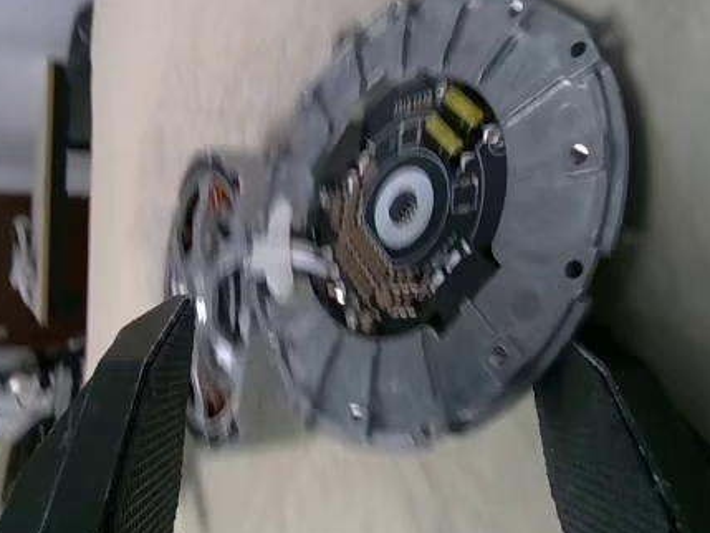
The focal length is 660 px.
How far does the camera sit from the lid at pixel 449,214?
The lid at pixel 449,214 sits about 10.9 centimeters away.
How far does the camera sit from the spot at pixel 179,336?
The spot at pixel 179,336 sits about 9.3 centimeters away.
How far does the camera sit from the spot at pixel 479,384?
The spot at pixel 479,384 sits about 9.8 centimeters away.
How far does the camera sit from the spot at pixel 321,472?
The spot at pixel 321,472 sits about 17.4 centimeters away.
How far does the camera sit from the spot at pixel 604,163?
The spot at pixel 604,163 sits about 8.9 centimeters away.
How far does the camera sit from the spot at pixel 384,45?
The spot at pixel 384,45 sits about 12.6 centimeters away.
